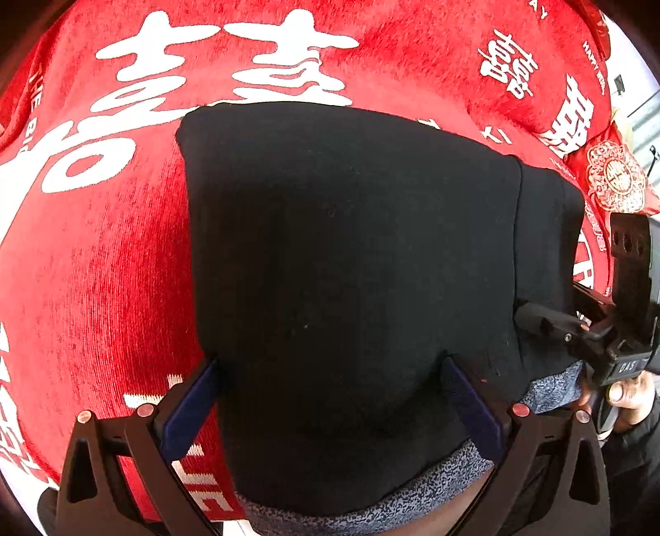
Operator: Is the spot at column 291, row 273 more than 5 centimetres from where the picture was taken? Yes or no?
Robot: yes
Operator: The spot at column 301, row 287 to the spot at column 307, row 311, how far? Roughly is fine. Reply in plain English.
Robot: 1 centimetre or so.
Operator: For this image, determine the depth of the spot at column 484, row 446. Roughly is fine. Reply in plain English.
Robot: Somewhere near 6 centimetres.
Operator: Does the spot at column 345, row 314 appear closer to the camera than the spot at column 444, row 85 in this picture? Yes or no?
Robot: yes
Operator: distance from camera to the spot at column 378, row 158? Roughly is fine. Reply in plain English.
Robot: It's about 10 centimetres away.
